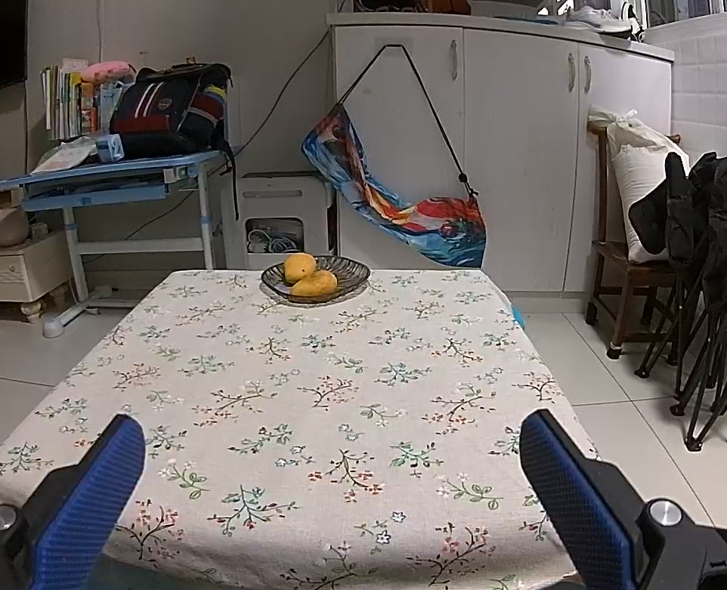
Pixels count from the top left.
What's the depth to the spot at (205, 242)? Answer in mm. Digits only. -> 1487
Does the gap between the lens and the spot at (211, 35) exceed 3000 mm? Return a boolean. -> false
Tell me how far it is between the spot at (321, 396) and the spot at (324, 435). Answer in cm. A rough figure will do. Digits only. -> 6
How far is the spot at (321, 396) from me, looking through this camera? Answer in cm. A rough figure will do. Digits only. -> 40
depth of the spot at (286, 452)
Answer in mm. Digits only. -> 330
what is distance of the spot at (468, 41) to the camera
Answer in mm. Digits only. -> 1230
